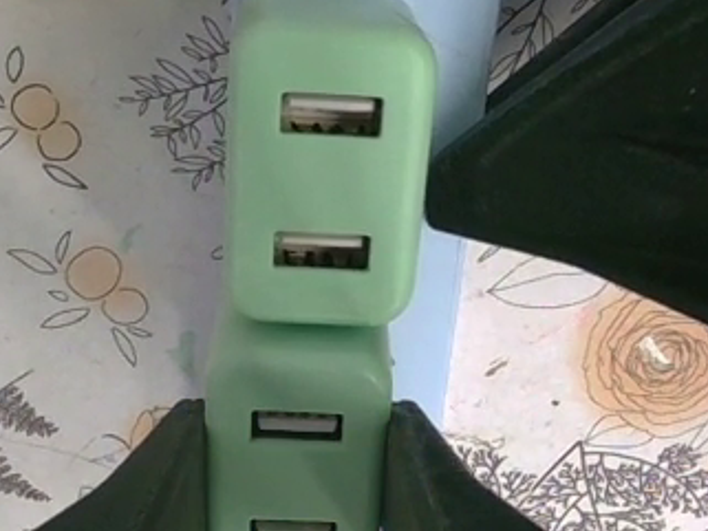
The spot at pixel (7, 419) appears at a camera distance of 21.3 centimeters.
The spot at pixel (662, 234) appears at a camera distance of 14.3 centimeters.
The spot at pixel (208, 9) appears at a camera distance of 18.3 centimeters.
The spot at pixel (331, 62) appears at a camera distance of 11.3 centimeters.
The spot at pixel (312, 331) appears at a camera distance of 12.9 centimeters.
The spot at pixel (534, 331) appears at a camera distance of 21.2 centimeters.
